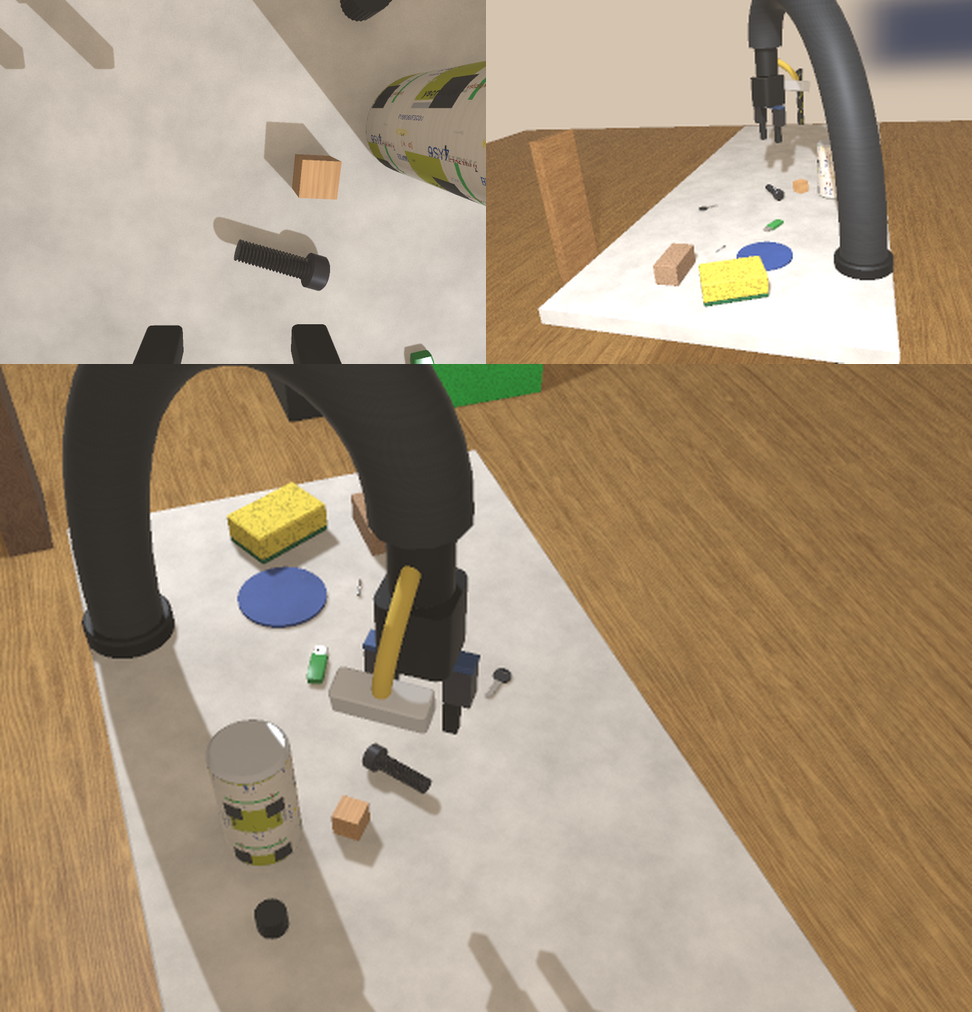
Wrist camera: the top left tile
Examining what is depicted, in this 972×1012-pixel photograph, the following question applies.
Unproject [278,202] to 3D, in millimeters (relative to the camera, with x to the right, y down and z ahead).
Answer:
(26, 15, 229)

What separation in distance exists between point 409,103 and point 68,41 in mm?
208

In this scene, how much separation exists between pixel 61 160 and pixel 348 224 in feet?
0.688

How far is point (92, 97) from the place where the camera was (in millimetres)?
209

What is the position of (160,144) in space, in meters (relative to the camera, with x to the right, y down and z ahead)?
(-0.057, -0.026, 0.217)

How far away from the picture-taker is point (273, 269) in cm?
22.2

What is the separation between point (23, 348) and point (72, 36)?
0.789ft

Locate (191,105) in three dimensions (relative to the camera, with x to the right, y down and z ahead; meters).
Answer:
(-0.034, -0.052, 0.211)

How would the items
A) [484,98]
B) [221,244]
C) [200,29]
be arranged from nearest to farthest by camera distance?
[484,98]
[200,29]
[221,244]

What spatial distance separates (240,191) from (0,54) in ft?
0.586

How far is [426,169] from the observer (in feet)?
0.511

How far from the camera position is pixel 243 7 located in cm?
19.9

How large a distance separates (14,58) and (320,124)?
205 millimetres

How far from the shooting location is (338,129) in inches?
8.57

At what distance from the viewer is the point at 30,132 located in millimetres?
213

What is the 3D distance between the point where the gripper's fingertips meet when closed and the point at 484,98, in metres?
0.127

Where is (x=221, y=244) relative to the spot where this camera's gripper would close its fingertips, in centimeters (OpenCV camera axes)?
(-1.4, -1.1, 12.1)

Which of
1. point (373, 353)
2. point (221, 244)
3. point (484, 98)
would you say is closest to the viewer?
point (484, 98)

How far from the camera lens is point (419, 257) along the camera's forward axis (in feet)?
0.793

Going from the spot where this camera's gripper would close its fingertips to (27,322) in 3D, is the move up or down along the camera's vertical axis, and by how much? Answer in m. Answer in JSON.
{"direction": "down", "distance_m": 0.053}

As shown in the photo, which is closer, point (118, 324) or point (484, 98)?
point (484, 98)

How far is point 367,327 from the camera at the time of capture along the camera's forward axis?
0.255 meters

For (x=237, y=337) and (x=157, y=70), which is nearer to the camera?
(x=157, y=70)

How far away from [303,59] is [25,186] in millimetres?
211

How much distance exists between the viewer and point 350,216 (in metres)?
0.233

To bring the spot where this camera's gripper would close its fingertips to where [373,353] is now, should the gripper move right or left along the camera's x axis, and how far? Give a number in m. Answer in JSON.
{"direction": "right", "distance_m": 0.110}

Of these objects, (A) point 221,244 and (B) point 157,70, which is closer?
(B) point 157,70
